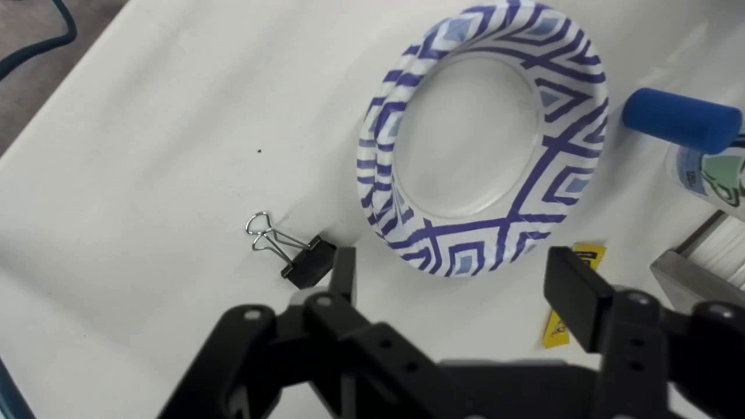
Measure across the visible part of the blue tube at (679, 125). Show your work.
Actual span: about 3.0 cm
Endpoints: (676, 143), (686, 96)
Span in the image = sqrt((686 - 676)^2 + (143 - 96)^2) = 48 px
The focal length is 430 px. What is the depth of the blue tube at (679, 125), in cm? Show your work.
Depth = focal length * actual span / span in the image = 430 * 3.0 / 48 = 26.9 cm
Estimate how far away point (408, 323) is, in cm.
32.7
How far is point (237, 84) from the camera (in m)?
0.21
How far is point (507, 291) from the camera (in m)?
0.35
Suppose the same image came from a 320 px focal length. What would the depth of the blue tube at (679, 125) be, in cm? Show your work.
Depth = focal length * actual span / span in the image = 320 * 3.0 / 48 = 20.0 cm
